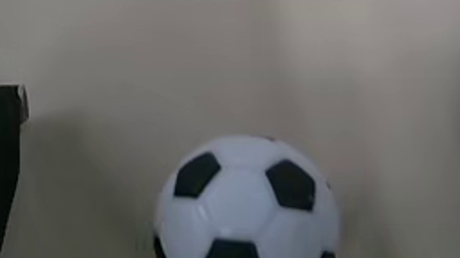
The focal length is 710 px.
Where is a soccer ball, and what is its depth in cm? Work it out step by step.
Position in the image: (246, 230)
Endpoints: (154, 230), (340, 230)
Apparent size = 340 − 154 = 186 px
Actual size ≈ 2.3 cm
Distance = focal length × actual size ÷ apparent size = 710 × 2.3 ÷ 186 = 8.8 cm
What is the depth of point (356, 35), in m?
0.12
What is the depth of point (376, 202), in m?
0.10
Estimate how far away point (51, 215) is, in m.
0.10
